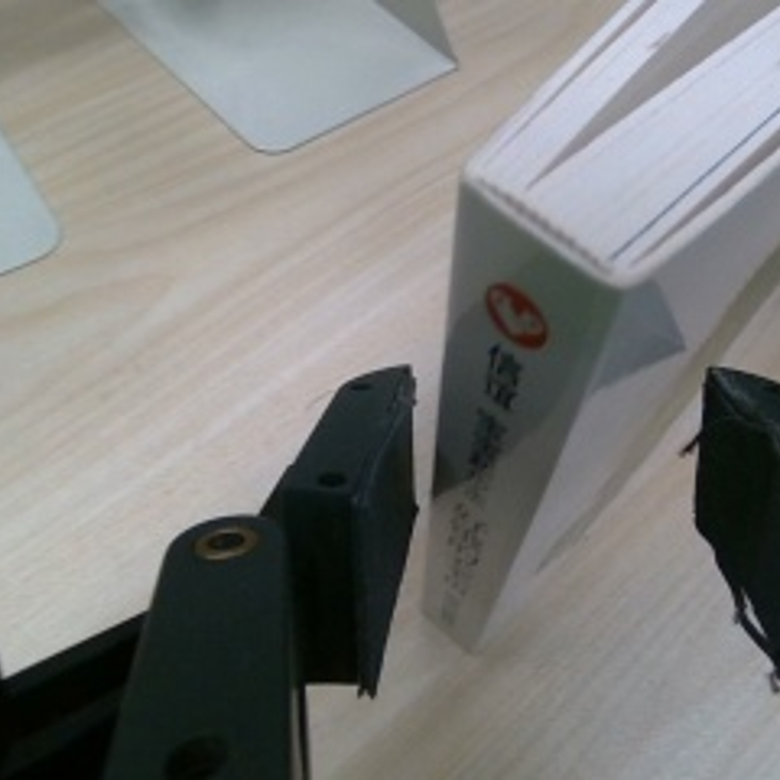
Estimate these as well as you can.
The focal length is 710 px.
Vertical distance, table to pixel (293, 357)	0.00 m
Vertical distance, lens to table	0.17 m
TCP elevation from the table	0.07 m
